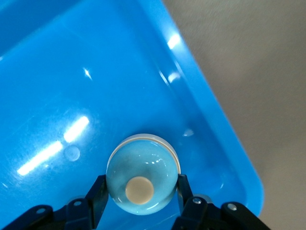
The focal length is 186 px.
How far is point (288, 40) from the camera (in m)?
0.166
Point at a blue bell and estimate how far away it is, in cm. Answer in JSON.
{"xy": [143, 179], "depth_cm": 12.3}
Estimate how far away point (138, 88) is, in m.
0.170
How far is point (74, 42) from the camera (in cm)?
16.3
